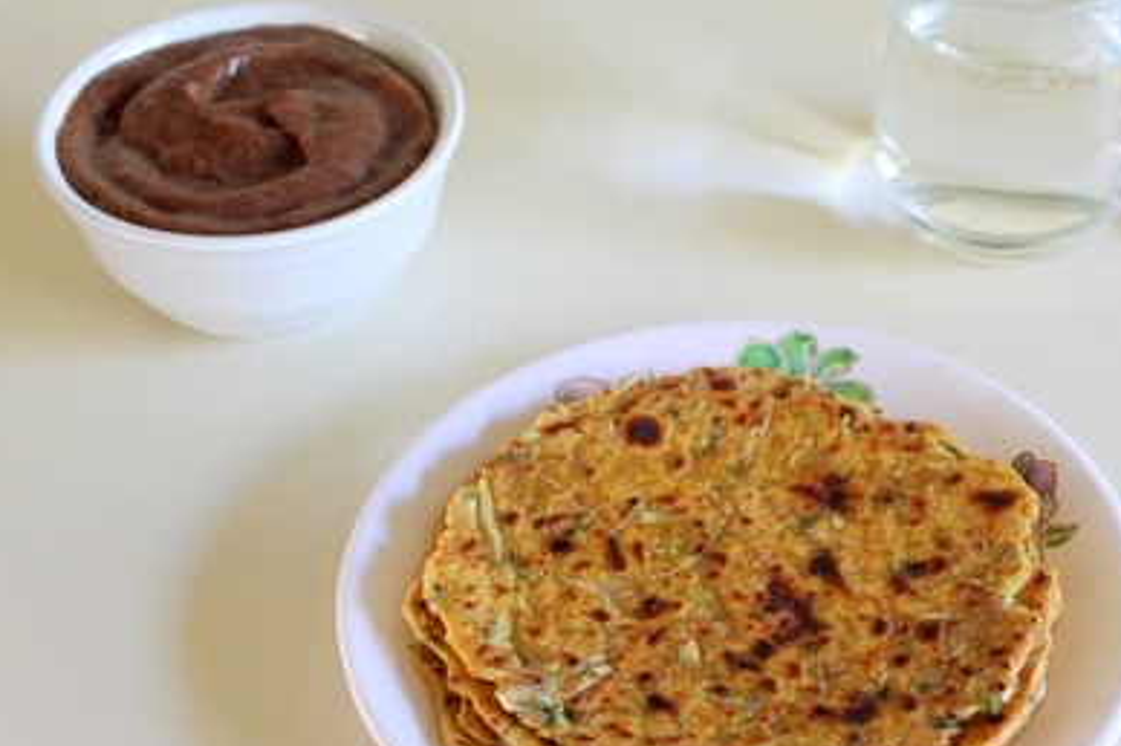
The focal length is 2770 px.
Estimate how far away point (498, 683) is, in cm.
67.6
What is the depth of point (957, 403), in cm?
76.5
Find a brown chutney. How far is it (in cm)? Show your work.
Location: (244, 131)
Endpoints: (56, 148), (434, 114)
Size in the image = √((434 − 56)² + (148 − 114)²) = 380 px
Actual size ≈ 10.9 cm
Depth = focal length × actual size / size in the image = 2770 × 10.9 / 380 = 79.5 cm
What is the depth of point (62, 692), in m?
0.711
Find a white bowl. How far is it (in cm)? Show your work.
Location: (267, 258)
Endpoints: (91, 247), (457, 140)
Size in the image = √((457 − 91)² + (247 − 140)²) = 381 px
Actual size ≈ 10.7 cm
Depth = focal length × actual size / size in the image = 2770 × 10.7 / 381 = 77.8 cm
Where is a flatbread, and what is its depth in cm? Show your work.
Location: (735, 617)
Endpoints: (405, 605), (1053, 617)
Size in the image = √((1053 − 405)² + (617 − 605)²) = 648 px
Actual size ≈ 16.3 cm
Depth = focal length × actual size / size in the image = 2770 × 16.3 / 648 = 69.7 cm
